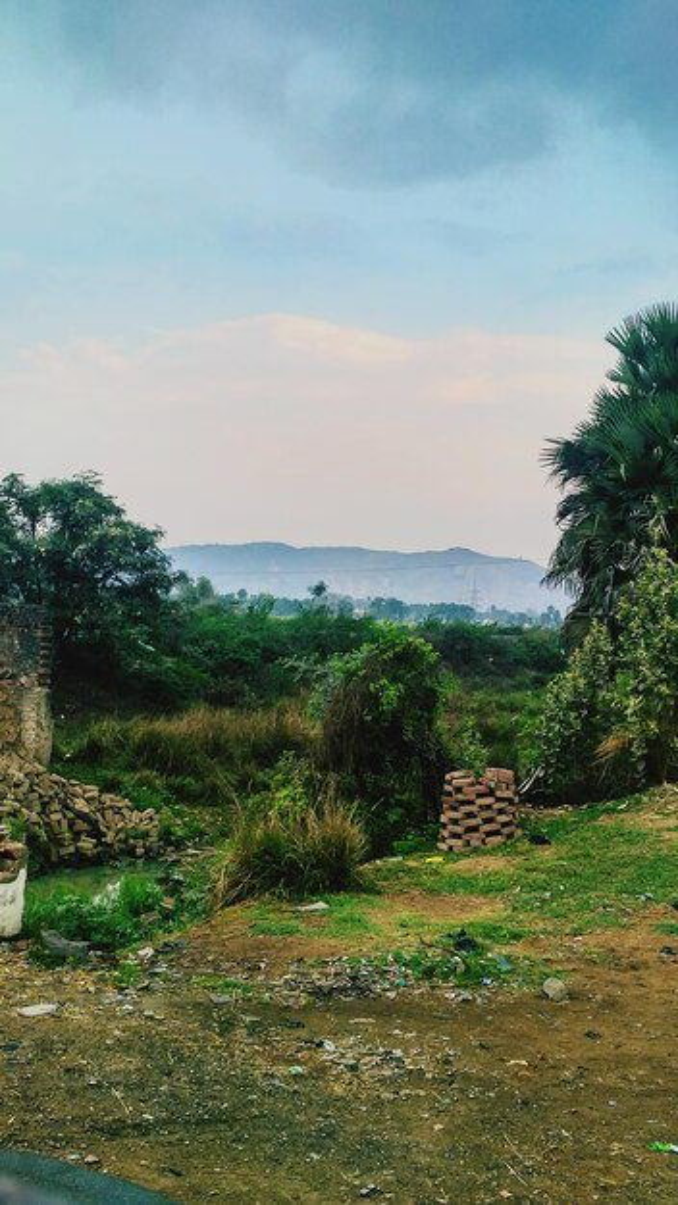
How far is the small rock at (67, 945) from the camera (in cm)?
706.6
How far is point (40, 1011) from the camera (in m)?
5.652
